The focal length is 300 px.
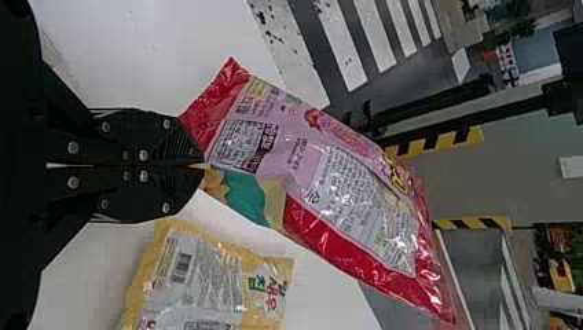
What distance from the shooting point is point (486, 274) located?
4.561 meters

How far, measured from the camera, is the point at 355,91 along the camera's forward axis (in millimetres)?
2405

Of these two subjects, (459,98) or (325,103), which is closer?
(459,98)

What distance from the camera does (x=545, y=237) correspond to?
8.465 meters

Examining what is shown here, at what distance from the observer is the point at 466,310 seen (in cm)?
354.0

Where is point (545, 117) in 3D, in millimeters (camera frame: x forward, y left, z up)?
(1629, -1370, 254)

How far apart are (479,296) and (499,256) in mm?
2088

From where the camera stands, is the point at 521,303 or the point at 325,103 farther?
the point at 521,303

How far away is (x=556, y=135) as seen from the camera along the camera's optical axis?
5.348ft

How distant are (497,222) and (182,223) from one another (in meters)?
2.188

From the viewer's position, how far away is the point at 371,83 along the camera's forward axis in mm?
2684

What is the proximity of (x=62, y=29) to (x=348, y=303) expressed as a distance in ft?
2.106

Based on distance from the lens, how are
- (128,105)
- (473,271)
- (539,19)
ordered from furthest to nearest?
(539,19) > (473,271) > (128,105)

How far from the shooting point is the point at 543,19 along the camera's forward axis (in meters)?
10.647

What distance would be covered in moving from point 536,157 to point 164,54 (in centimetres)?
206.1

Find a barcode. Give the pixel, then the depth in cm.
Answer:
(182, 267), 33.0 cm

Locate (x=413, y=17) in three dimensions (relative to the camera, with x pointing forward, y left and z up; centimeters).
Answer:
(411.2, -162.2, 203.4)

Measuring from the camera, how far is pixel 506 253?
20.161 feet
